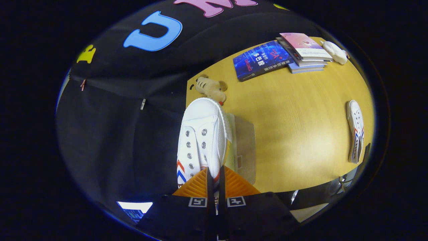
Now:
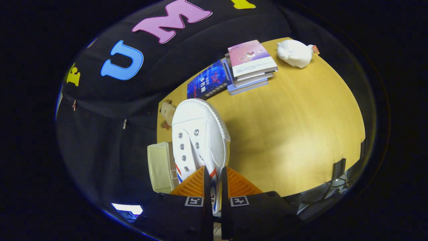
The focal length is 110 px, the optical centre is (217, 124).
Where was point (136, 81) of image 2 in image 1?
[166, 55]
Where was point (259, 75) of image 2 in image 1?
[319, 61]
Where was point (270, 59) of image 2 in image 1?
[325, 51]
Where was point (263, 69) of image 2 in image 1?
[322, 58]
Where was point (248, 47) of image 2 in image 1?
[300, 37]
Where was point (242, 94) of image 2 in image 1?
[302, 75]
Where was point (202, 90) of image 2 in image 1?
[259, 64]
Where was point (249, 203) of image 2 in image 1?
on the gripper
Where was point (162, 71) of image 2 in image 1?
[200, 44]
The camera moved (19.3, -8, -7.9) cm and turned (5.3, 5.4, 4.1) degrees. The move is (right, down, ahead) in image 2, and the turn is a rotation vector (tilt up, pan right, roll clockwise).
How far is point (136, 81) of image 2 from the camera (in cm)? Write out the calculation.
In image 1: (166, 55)
Lens distortion: too large to triangulate
Estimated depth ~ 59.1 cm
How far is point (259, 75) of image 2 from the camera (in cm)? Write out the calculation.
In image 1: (319, 61)
Lens distortion: too large to triangulate
Estimated depth ~ 32.9 cm
